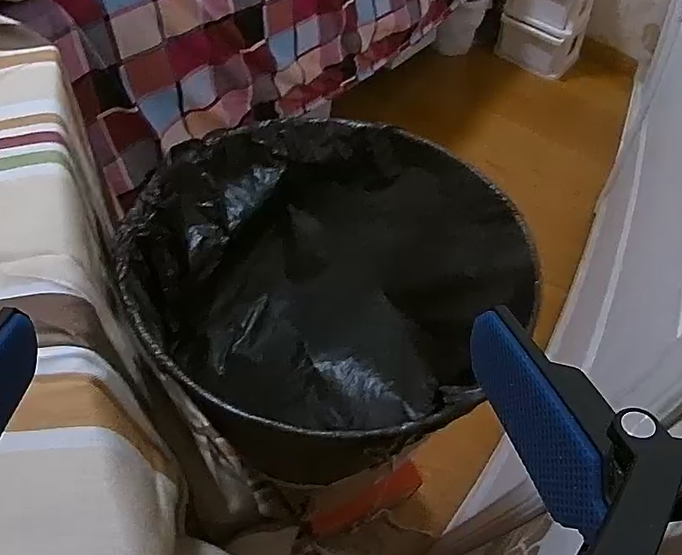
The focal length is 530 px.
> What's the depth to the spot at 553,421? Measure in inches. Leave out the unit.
3.4
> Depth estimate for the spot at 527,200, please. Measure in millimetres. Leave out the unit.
1259
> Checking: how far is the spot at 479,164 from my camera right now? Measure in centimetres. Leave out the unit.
132.2
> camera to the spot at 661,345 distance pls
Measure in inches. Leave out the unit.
13.9
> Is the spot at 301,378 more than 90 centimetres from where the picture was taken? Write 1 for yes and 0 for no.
0
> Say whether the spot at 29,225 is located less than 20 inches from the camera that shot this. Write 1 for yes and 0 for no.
1
